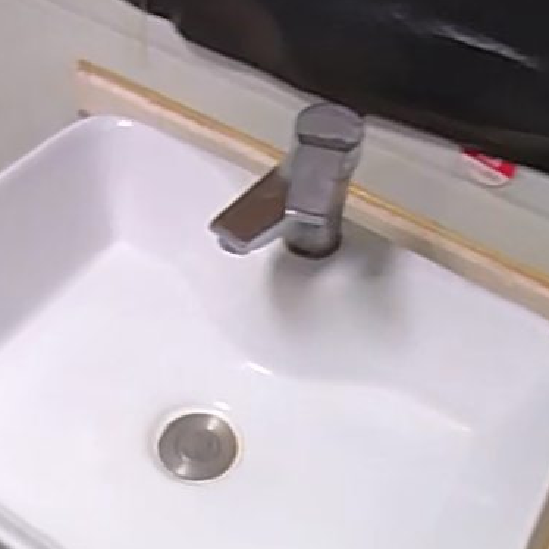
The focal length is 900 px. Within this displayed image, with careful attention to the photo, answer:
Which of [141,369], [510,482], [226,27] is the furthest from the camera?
[226,27]

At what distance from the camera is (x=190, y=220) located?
0.790 meters

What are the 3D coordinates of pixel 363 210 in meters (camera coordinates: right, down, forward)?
(0.087, -0.063, 0.881)

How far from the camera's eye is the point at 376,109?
79.2 cm

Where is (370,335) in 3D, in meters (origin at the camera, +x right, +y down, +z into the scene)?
(0.078, 0.049, 0.732)

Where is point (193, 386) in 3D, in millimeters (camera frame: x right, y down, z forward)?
(-67, 93, 741)

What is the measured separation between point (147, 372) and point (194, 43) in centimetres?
33.1

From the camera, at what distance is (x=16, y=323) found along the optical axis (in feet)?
2.467

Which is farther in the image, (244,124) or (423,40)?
(244,124)

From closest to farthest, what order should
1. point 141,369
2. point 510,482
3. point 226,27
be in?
point 510,482 → point 141,369 → point 226,27

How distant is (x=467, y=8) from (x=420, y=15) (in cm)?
3.6

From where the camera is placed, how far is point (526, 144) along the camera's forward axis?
73.7cm

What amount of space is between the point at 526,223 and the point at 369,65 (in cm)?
20.5

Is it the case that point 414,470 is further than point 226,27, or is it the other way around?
point 226,27

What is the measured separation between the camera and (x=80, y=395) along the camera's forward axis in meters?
0.723

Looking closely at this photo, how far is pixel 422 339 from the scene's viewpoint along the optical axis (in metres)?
0.721

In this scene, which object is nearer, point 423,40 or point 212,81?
point 423,40

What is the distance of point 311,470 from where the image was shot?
70.4 cm

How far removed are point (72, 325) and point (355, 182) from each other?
0.307 metres

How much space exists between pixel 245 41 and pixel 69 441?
0.387 meters

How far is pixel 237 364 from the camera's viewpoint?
0.761m

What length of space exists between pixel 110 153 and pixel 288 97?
0.172 metres

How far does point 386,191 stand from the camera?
2.944ft
